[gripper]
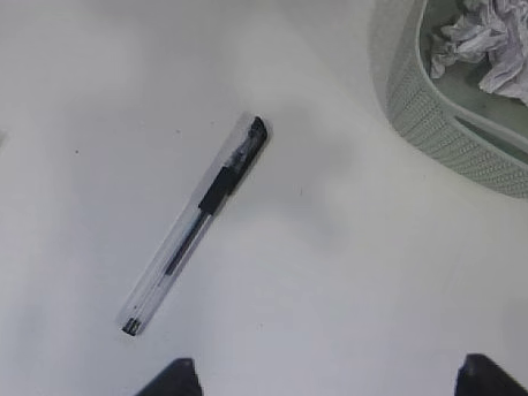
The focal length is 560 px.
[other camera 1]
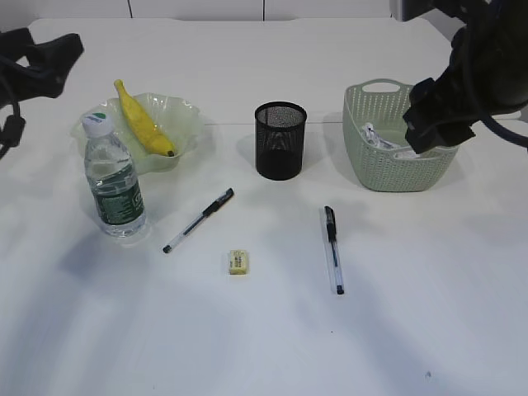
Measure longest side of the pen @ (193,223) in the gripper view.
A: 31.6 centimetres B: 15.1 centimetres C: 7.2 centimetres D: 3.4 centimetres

B

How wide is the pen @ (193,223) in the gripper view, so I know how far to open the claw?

1.8 centimetres

